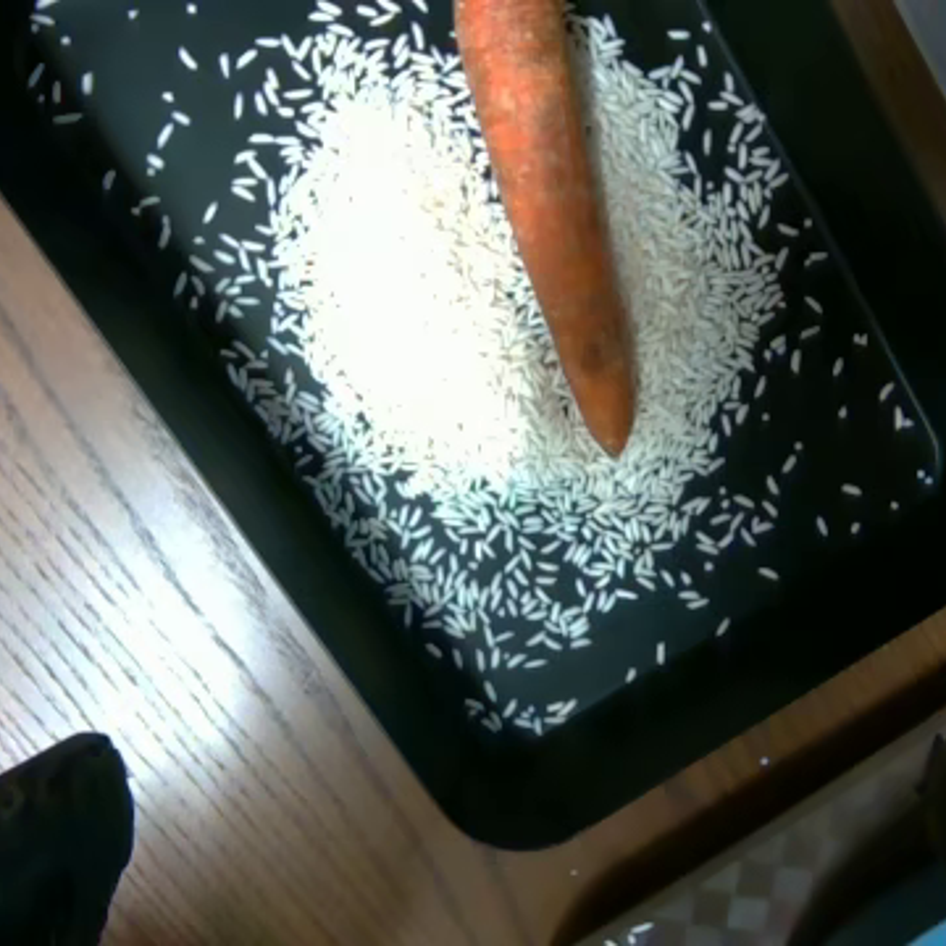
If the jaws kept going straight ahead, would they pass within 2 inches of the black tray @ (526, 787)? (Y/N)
N

